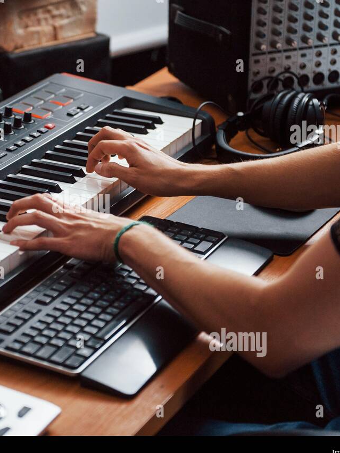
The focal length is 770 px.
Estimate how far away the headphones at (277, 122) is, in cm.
147.4
